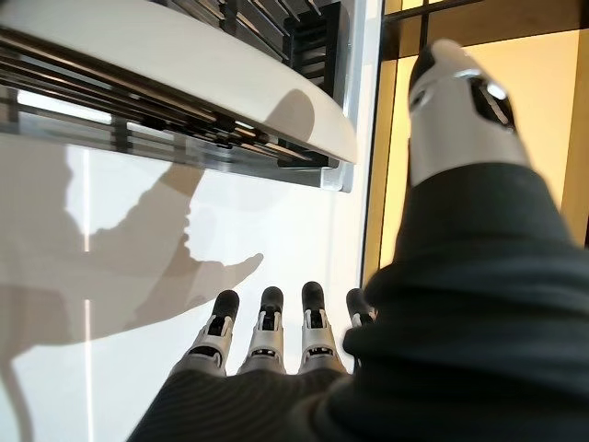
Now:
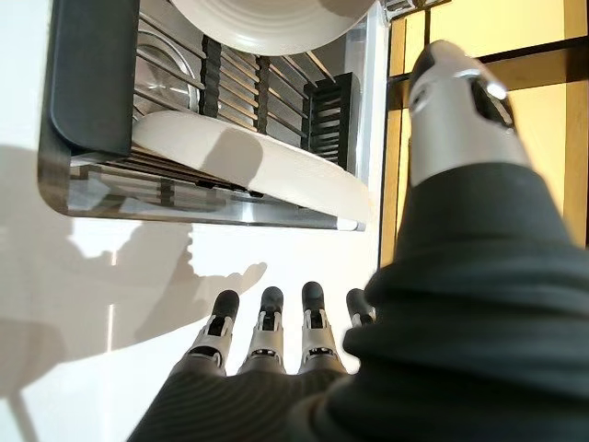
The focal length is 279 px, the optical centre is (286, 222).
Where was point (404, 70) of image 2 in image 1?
[402, 7]
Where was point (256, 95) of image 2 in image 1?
[221, 20]
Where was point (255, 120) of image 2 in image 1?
hidden
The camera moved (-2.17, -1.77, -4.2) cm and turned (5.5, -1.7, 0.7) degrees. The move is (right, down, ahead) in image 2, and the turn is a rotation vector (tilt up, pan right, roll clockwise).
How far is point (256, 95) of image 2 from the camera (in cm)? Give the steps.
Same point in image 1: (221, 20)
Lens distortion: small
With the camera's turn undone = (221, 20) rotated by (-5.5, 1.7, -0.7) degrees = (231, 60)
Disparity in y = 60 - 95 = -35 px
Pixels from centre = 60 - 222 = -162 px
Depth = (focal length × move down - pixels from centre × move ahead) / disparity = (279 × (-1.77) - (-162) × (-4.2)) / (-35) = (-493.83 - 680.4) / (-35) = -1174.23 / (-35) = 33.5 cm
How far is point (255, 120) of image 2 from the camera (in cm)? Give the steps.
Same point in image 1: hidden, so can't triangulate
Depth ≈ 34.5 cm
